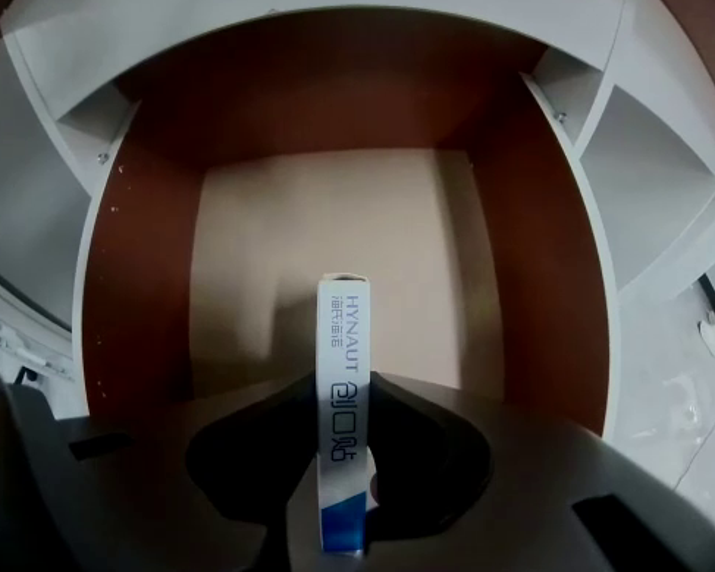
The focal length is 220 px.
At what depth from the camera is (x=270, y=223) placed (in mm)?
164

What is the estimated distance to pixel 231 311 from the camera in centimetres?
16.0

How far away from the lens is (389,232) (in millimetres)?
163

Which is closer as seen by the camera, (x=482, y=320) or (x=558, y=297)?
(x=558, y=297)

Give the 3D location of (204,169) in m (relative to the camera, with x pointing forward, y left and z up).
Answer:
(0.163, 0.141, 0.105)

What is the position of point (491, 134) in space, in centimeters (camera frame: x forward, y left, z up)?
(13.2, -10.3, 11.3)

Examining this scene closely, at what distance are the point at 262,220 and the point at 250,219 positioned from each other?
11 mm

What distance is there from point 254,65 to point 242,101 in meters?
0.029

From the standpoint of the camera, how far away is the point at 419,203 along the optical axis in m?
0.164

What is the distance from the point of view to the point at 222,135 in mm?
131

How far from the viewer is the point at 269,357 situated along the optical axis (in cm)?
15.9

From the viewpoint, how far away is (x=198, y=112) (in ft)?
0.348

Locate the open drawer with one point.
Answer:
[128,267]

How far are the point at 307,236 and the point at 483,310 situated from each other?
14.7 centimetres

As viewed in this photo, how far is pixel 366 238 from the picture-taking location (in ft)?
0.535

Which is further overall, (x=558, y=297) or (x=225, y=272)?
(x=225, y=272)

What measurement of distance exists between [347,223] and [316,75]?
103mm

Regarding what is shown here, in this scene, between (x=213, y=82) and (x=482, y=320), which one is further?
(x=482, y=320)
